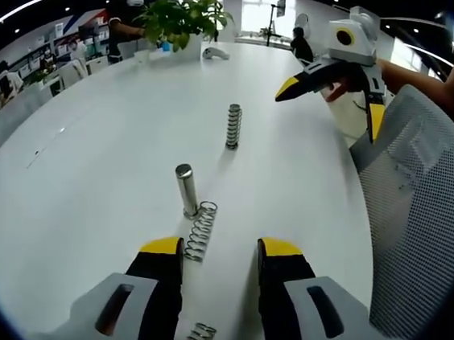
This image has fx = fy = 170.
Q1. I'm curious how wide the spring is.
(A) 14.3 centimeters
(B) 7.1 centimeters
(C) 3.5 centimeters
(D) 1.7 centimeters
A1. D

